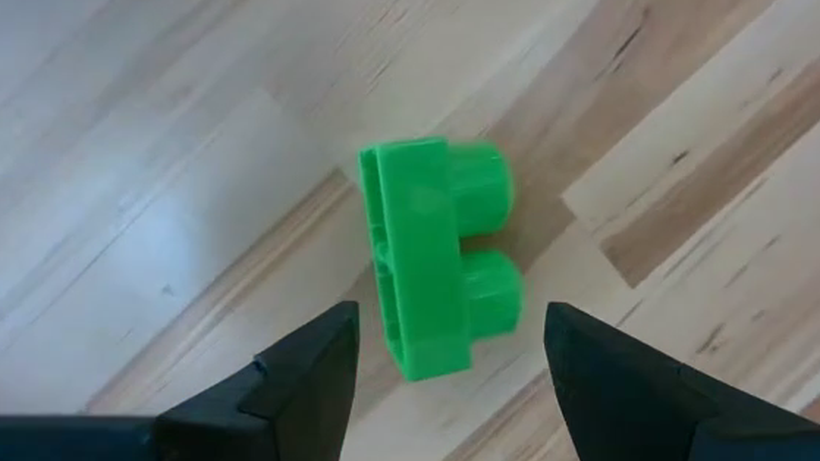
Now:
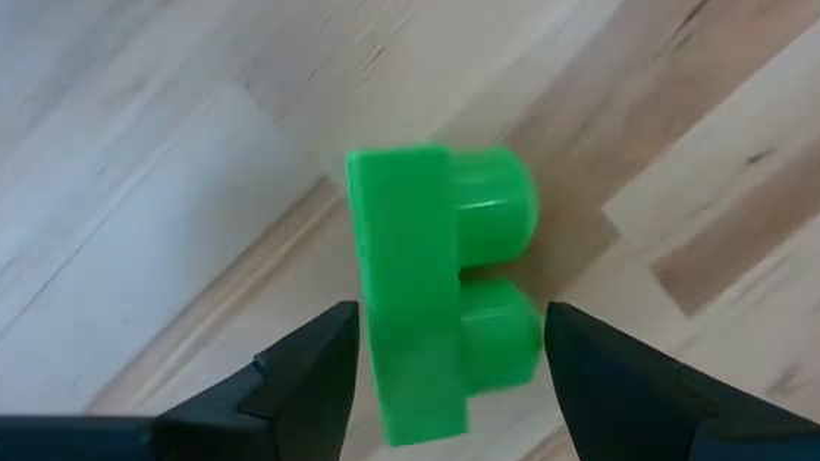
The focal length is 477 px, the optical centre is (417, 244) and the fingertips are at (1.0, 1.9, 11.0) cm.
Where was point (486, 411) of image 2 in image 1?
[486, 352]
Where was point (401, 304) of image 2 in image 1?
[415, 270]
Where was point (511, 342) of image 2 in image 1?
[505, 298]
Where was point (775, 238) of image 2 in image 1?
[695, 222]
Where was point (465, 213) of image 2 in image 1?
[461, 193]
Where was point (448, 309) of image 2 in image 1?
[453, 274]
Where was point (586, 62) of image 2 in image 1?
[544, 81]
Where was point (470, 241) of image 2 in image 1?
[466, 216]
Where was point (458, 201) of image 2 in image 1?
[455, 184]
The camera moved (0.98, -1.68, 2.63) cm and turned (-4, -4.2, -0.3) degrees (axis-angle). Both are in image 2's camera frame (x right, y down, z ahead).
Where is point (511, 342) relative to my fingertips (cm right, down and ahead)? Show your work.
Same point in image 1: (505, 298)
Lens distortion: small
Without the rotation = (505, 298) rotated by (4, 4.2, 0.3) degrees = (541, 266)
Shift in y = 266 - 342 = -76 px
Pixels from centre = 266 - 244 = 22 px
Depth = (focal length * move down - pixels from centre * move ahead) / shift = (477 * (-1.68) - 22 * 2.63) / (-76) = (-801.36 - 57.86) / (-76) = -859.22 / (-76) = 11.3 cm
Right of the camera = (x - centre x) * depth / focal length = (511 - 417) * 11.3 / 477 = 2.2 cm
Down from the camera = (y - centre y) * depth / focal length = (342 - 244) * 11.3 / 477 = 2.3 cm
From the fingertips = (right, down, depth) - fingertips = (2.2, 2.3, 11.3) - (1.0, 1.9, 11.0) = (1.2, 0.4, 0.3) cm
Is that point where the fingertips would close? yes
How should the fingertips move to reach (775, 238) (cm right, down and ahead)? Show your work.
Same point in image 1: (695, 222)
Lens distortion: small
Without the rotation = (695, 222) rotated by (4, 4.2, 0.3) degrees = (746, 188)
Shift in y = 188 - 238 = -50 px
Pixels from centre = 188 - 244 = -56 px
Depth = (focal length * move down - pixels from centre * move ahead) / shift = (477 * (-1.68) - (-56) * 2.63) / (-50) = (-801.36 - (-147.28)) / (-50) = -654.08 / (-50) = 13.1 cm
Right of the camera ≈ 10.0 cm
Down from the camera ≈ -0.2 cm
From the fingertips = (right, down, depth) - fingertips = (10.0, -0.2, 13.1) - (1.0, 1.9, 11.0) = (9.0, -2.1, 2.1) cm
Is that point where the fingertips would close? no
